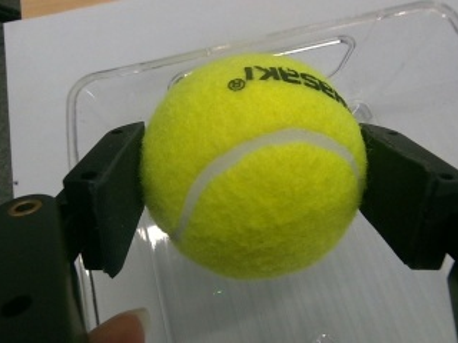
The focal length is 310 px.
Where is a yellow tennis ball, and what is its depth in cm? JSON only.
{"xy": [252, 165], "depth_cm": 6.1}
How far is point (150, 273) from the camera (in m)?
0.159
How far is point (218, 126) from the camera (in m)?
0.064
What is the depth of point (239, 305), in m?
0.155
